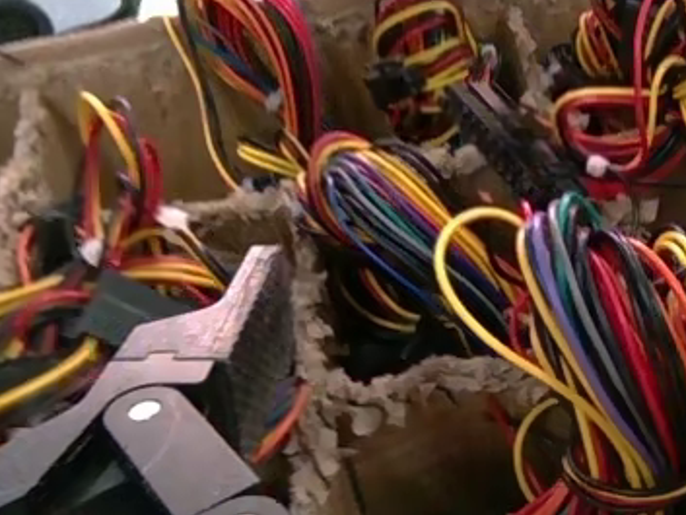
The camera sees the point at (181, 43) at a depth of 31.5 cm.
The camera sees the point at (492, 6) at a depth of 30.4 cm.
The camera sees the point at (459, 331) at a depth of 24.2 cm.
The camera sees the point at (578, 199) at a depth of 15.5 cm.
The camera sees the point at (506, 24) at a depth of 30.2 cm.
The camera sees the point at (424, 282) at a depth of 21.7 cm.
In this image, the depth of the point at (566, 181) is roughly 21.8 cm.
